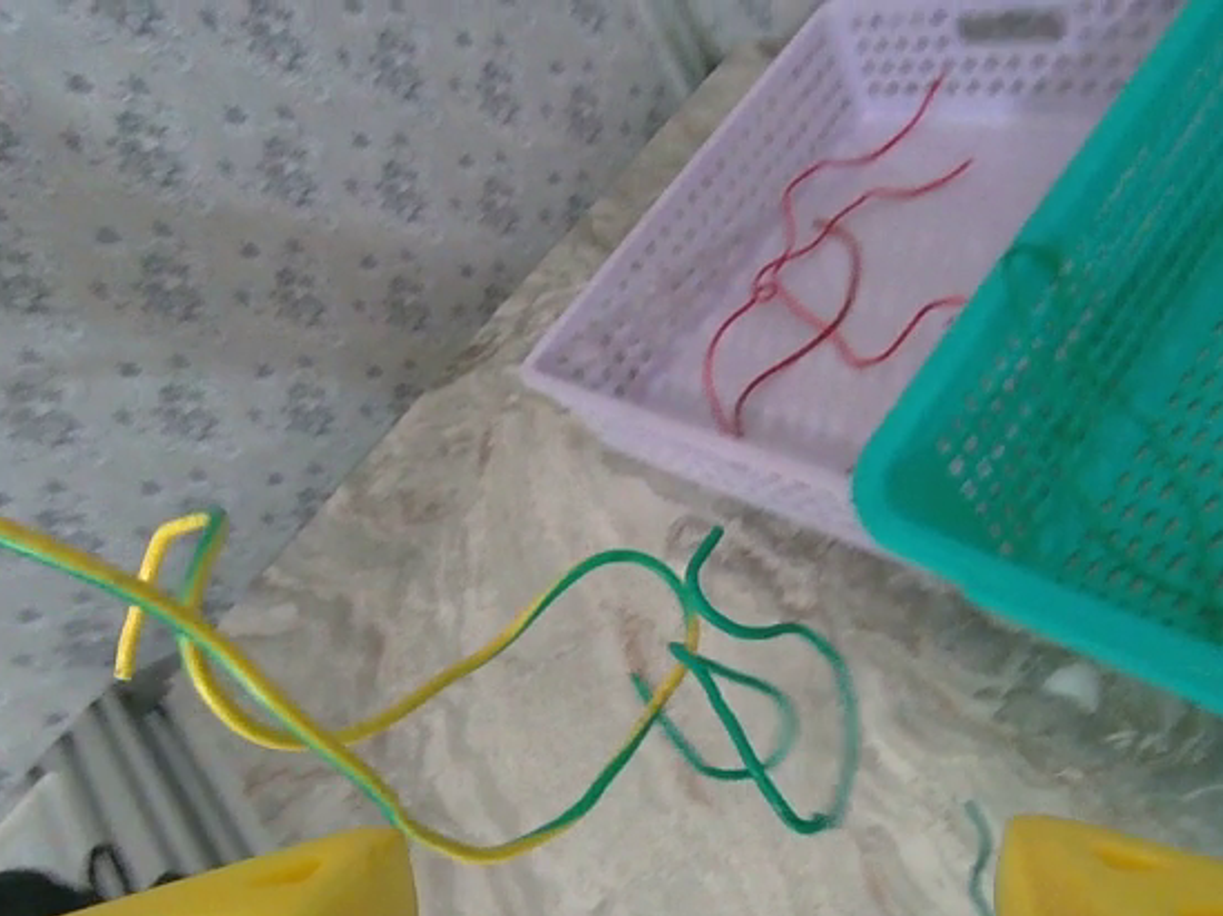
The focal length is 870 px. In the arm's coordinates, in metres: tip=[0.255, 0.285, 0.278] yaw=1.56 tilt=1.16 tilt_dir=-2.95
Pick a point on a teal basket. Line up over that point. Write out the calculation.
Teal basket: at (1146, 446)
Going straight down, the gripper lands: below the image
Gap right in the image ≈ 0.101 m
Gap up in the image ≈ 0.238 m
Image right, in the arm's axes = (cos(yaw), sin(yaw)) = (cos(1.56), sin(1.56)) = (0.011, 1.000)
Image up, in the arm's axes = (-sin(yaw), cos(yaw)) = (-1.000, 0.011)
Move = gap right * image right + gap up * image up = 0.101 * (0.011, 1.000) + 0.238 * (-1.000, 0.011) = (-0.237, 0.104) m
Goal = tip + move = (0.255, 0.285) + (-0.237, 0.104) = (0.018, 0.389) m
Length of the move = sqrt((-0.237)^2 + 0.104^2) = 0.259 m
Lined up to begin with (within 0.02 m)? 0.259 >= 0.02, so no
